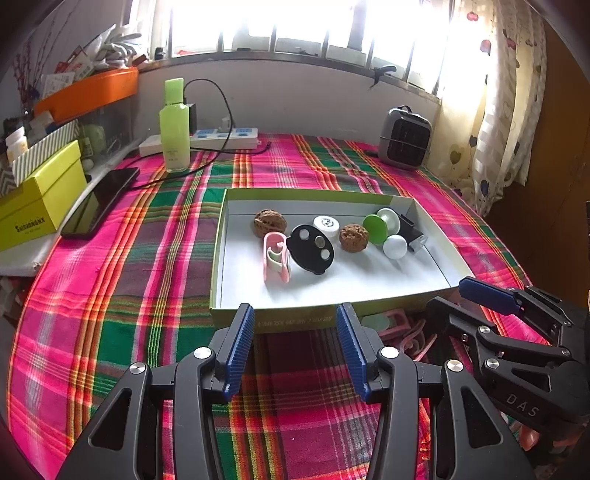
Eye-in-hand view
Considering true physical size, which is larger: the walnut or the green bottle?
the green bottle
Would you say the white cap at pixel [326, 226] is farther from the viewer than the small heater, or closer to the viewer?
closer
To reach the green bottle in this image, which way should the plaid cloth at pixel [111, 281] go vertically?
up
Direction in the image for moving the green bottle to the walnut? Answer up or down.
down
